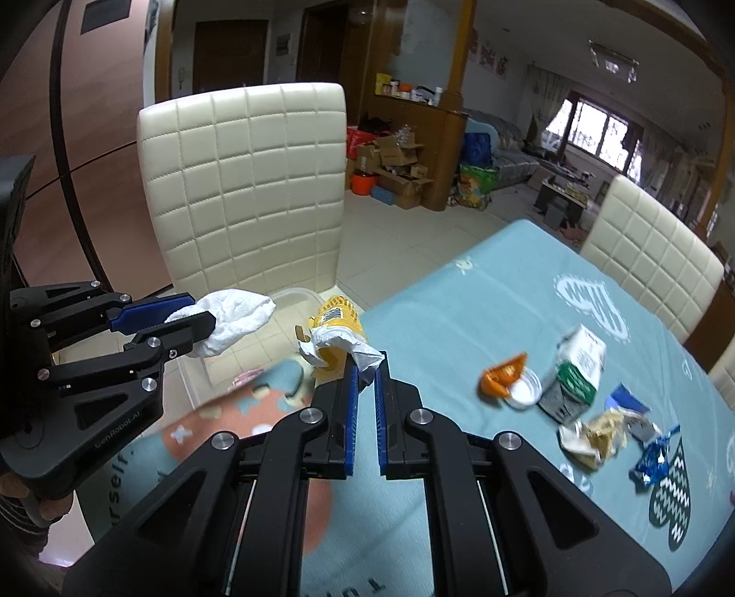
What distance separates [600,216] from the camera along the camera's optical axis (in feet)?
1.53

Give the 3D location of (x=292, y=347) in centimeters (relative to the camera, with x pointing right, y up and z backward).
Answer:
(-16.3, -11.6, -60.5)

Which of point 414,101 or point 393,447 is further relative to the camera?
point 414,101

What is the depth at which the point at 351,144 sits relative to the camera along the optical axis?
7.033 ft

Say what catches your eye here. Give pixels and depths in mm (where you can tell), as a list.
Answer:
- orange wrapper [500, 374]: 215 mm
- yellow wrapper [337, 321]: 131 mm
- green-white carton [576, 362]: 201 mm
- tissue [229, 316]: 167 mm
- blue foil wrapper [654, 459]

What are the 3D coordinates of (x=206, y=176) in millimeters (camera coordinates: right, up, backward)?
(-265, 197, -387)

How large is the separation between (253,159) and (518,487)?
0.53 m

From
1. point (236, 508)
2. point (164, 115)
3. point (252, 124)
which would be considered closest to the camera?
point (236, 508)

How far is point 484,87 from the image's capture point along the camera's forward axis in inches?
120.89

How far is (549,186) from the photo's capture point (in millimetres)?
2510

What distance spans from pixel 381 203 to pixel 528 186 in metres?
2.76

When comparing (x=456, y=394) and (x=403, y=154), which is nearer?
(x=456, y=394)

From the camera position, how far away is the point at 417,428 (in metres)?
0.07

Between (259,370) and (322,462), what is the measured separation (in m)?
0.54

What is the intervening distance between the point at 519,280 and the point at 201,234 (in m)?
0.52

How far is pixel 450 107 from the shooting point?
1.77 metres

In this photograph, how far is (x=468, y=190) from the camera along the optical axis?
2341mm

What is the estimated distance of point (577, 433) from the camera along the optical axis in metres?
0.17
